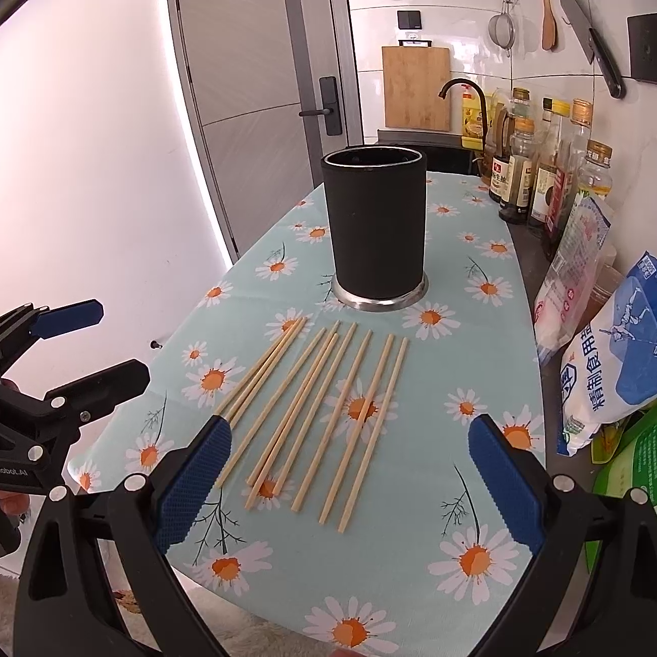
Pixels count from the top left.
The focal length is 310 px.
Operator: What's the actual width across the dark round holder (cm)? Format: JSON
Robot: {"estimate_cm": 9.9}
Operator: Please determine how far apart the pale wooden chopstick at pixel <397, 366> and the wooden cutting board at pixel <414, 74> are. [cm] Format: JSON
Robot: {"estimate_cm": 116.5}
